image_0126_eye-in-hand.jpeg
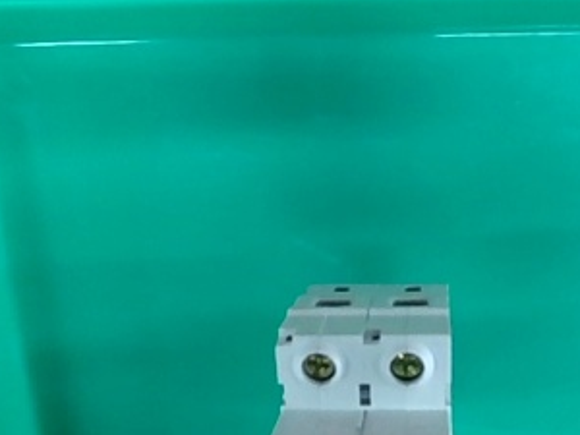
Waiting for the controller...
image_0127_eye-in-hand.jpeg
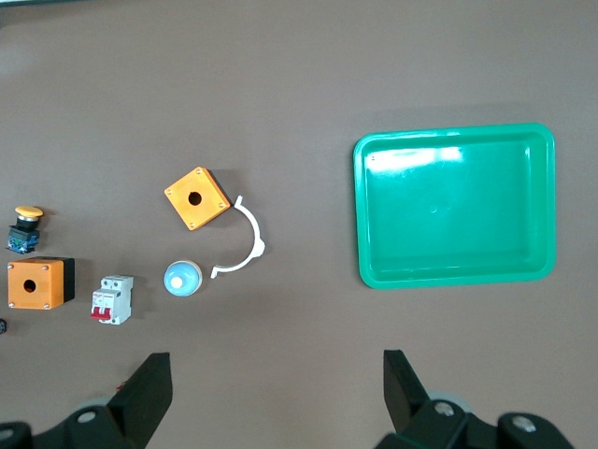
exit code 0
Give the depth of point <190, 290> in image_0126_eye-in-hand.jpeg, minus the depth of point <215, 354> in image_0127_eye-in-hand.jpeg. -40.8 centimeters.
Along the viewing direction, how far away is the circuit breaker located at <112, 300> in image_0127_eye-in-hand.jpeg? Approx. 59.2 centimeters.
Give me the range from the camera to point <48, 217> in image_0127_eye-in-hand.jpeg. Approx. 64.7 centimeters.
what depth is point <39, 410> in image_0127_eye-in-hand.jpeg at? Approx. 67.7 centimeters.
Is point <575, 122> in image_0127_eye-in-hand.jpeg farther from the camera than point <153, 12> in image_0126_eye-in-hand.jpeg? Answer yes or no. Yes.
